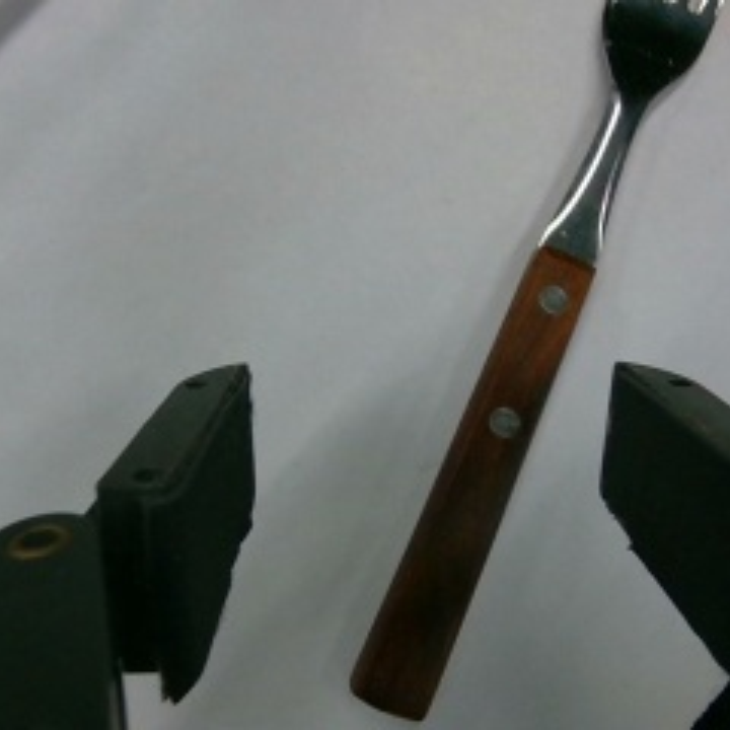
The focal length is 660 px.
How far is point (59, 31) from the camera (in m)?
0.149
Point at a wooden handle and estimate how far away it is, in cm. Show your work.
Position in the image: (403, 661)
Opposite edges: (441, 469), (506, 495)
Span in the image = sqrt((506 - 441)^2 + (495 - 469)^2) = 70 px
Real span: about 1.4 cm
Distance from the camera = focal length * real span / span in the image = 660 * 1.4 / 70 = 13.2 cm
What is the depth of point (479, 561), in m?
0.136
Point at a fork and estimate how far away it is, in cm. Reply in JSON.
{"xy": [652, 28], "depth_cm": 14.6}
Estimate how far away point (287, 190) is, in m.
0.145
